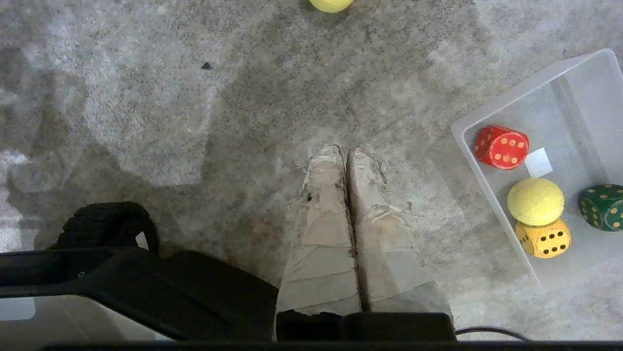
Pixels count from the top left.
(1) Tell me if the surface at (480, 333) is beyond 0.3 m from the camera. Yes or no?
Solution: Yes.
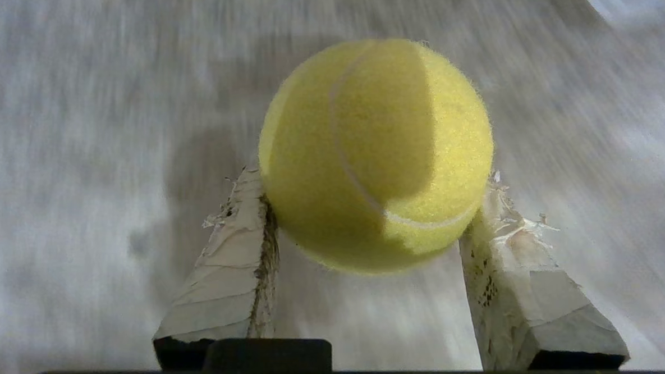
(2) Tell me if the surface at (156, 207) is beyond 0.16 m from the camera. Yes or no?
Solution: Yes.
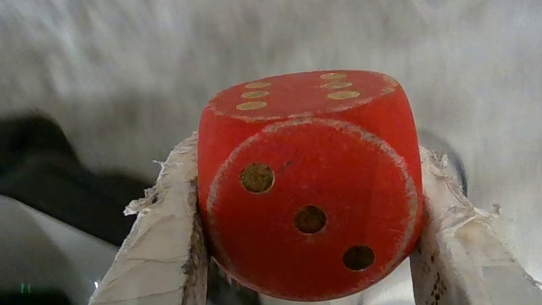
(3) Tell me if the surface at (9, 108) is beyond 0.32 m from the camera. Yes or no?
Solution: Yes.
